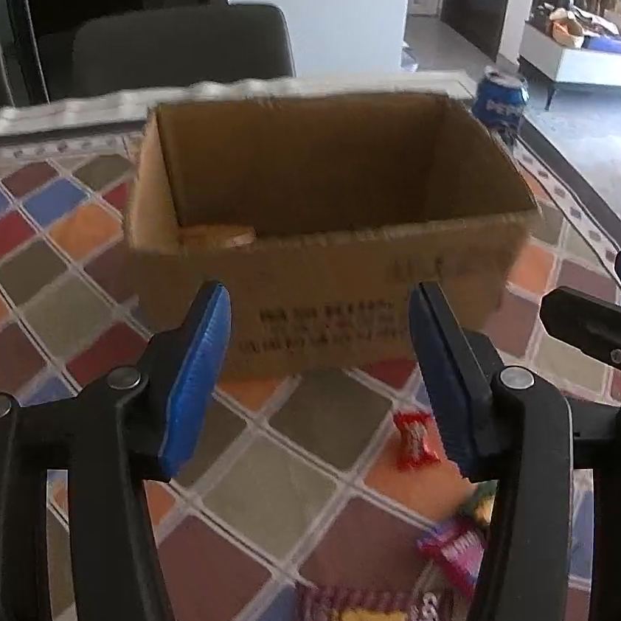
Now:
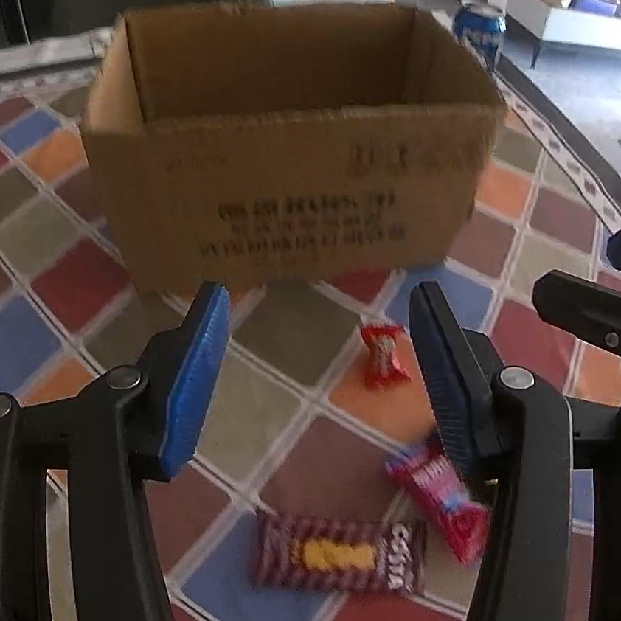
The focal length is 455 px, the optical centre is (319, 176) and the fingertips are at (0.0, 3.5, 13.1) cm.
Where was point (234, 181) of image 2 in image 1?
[276, 292]
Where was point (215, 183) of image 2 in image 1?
[257, 293]
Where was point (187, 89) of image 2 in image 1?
[218, 177]
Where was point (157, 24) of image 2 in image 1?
[189, 121]
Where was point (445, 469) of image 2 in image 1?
[471, 542]
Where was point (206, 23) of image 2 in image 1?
[239, 123]
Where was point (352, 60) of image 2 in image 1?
[382, 149]
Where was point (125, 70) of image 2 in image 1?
[159, 171]
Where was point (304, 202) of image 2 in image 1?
[342, 306]
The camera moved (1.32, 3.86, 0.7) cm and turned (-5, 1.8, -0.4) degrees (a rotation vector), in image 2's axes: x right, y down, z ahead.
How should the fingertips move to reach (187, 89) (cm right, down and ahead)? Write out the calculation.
Same point in image 1: (218, 177)
Lens distortion: too large to triangulate
Depth by eye ≈ 34.7 cm
Right of the camera ≈ -10.5 cm
Down from the camera ≈ -7.0 cm
Offset = (right, down, depth) − fingertips = (-10.5, -7.0, 34.7) − (0.0, 3.5, 13.1) = (-10.5, -10.5, 21.6) cm
If I closed now, would that point be between the fingertips? no
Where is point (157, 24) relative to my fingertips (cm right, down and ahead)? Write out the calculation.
Same point in image 1: (189, 121)
Lens distortion: too large to triangulate
Depth by eye ≈ 30.6 cm
Right of the camera ≈ -11.9 cm
Down from the camera ≈ -11.2 cm
Offset = (right, down, depth) − fingertips = (-11.9, -11.2, 30.6) − (0.0, 3.5, 13.1) = (-11.9, -14.7, 17.5) cm
If I closed now, would that point be between the fingertips? no
